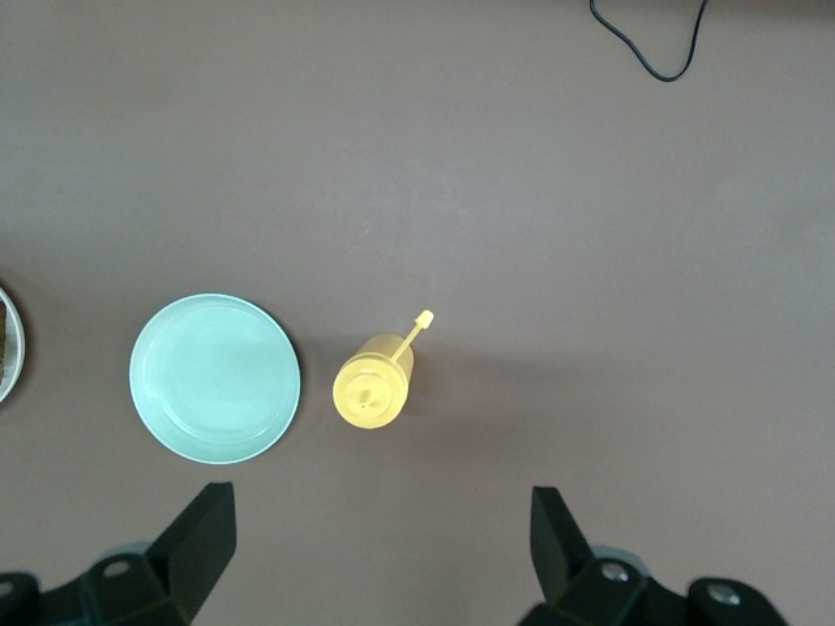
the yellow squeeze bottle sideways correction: left by 27 millimeters
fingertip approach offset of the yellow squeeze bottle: 255 millimeters
